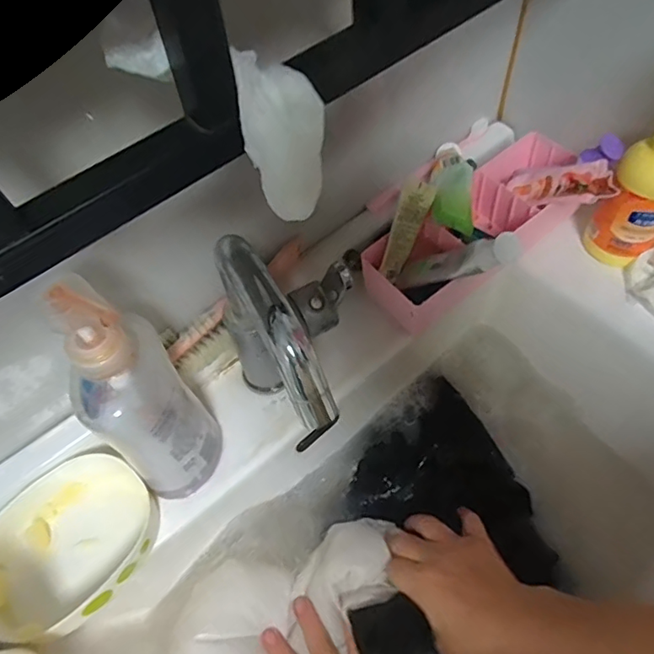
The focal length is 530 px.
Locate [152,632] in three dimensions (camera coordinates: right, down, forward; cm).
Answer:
(-15.7, 27.3, 47.5)

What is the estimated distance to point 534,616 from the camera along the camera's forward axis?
370 mm

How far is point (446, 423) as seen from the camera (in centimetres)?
55.1

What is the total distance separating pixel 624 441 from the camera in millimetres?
533

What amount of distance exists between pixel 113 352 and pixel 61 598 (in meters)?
0.22

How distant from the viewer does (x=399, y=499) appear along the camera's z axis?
1.732ft

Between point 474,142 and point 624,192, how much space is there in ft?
0.66

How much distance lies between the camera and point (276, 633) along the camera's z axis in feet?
1.50

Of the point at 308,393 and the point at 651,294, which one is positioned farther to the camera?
the point at 651,294

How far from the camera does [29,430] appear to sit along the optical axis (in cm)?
49.4

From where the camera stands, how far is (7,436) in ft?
1.57

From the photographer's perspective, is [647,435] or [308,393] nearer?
[308,393]

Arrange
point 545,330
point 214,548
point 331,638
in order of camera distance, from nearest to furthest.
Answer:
point 331,638 < point 214,548 < point 545,330

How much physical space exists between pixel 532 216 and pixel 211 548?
17.27 inches

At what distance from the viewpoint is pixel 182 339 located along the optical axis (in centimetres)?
44.4

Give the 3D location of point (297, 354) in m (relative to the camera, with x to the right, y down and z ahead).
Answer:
(-0.016, 0.015, 0.299)

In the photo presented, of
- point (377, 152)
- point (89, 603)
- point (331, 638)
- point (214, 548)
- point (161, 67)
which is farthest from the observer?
point (377, 152)

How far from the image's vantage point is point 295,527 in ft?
1.65

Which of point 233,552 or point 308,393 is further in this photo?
point 233,552

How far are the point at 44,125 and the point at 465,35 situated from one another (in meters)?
0.44

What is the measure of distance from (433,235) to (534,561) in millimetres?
315

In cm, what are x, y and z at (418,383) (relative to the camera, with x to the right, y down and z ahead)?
(10.0, 6.1, 58.2)

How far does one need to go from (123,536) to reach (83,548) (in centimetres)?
3.1
